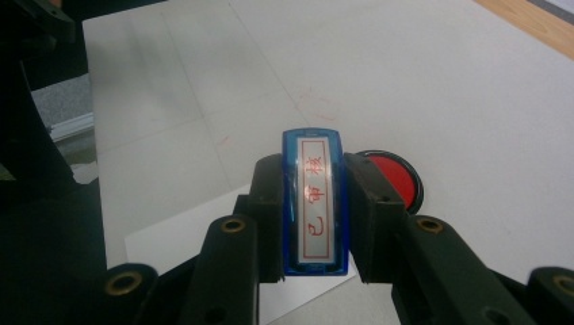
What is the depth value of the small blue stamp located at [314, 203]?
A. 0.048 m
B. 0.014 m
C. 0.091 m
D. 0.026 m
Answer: C.
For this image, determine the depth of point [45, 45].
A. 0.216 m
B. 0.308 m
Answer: B.
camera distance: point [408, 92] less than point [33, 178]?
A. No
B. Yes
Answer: B.
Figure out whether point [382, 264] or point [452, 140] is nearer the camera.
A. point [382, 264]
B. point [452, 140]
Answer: A.
